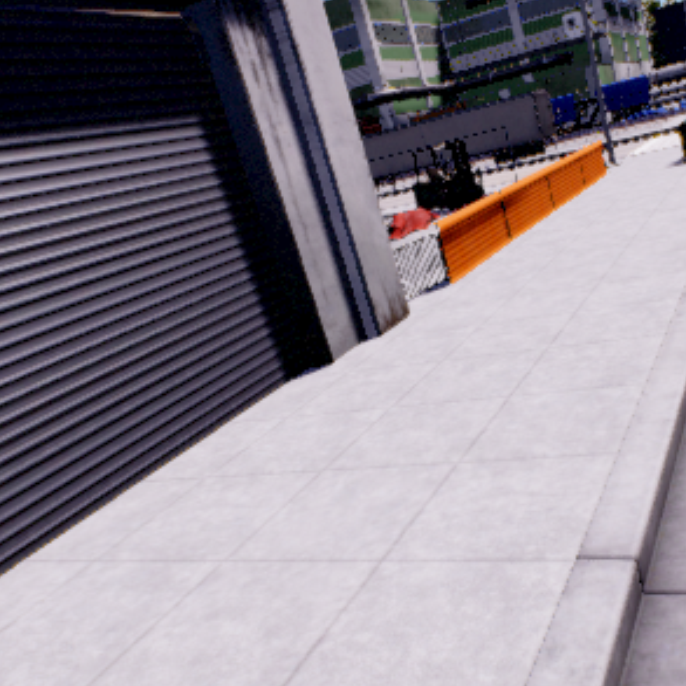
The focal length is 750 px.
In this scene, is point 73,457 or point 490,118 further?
point 490,118

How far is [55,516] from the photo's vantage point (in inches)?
267

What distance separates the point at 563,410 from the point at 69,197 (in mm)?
4734

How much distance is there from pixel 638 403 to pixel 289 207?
521 cm

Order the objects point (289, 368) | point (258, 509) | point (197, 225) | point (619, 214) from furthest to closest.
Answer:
point (619, 214) → point (289, 368) → point (197, 225) → point (258, 509)

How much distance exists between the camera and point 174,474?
7413 millimetres

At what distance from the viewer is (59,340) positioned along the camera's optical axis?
7026mm

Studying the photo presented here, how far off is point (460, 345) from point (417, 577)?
468cm

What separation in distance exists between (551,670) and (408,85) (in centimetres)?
6914

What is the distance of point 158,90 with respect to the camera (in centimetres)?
830

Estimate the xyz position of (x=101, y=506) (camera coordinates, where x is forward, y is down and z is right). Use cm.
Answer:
(714, 144, -203)

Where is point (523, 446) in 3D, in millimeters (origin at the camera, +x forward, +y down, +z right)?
(5522, 781, 1381)

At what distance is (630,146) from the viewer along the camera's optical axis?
112 ft

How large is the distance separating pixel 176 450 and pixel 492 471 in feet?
12.2

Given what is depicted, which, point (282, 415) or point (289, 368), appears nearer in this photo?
point (282, 415)

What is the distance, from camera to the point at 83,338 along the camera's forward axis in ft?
23.7

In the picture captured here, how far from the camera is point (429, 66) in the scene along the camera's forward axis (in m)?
71.7

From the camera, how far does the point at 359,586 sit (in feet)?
14.6

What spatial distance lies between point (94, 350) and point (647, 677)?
5588mm

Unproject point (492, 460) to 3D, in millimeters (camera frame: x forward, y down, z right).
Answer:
(5465, 872, 1133)

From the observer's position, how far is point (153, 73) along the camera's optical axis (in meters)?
8.27

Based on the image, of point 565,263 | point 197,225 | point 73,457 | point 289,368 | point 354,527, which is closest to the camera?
point 354,527

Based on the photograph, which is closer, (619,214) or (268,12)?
(268,12)
